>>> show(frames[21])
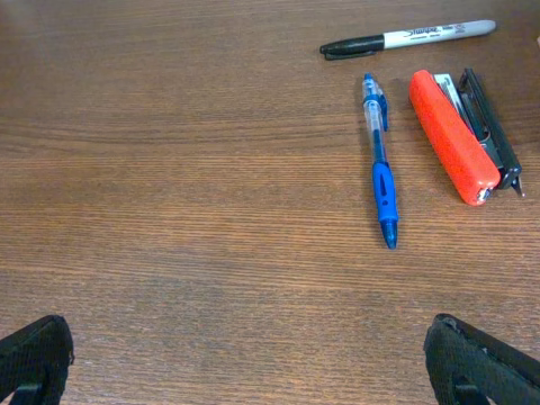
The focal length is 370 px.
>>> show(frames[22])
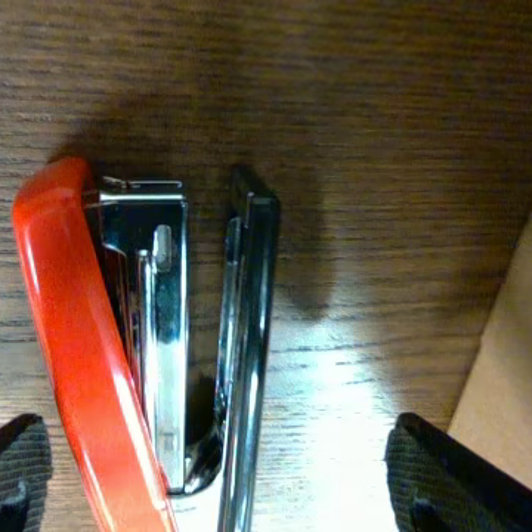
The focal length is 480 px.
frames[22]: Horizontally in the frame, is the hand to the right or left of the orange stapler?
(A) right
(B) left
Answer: (A)
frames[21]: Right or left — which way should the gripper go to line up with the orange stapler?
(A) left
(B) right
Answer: (B)
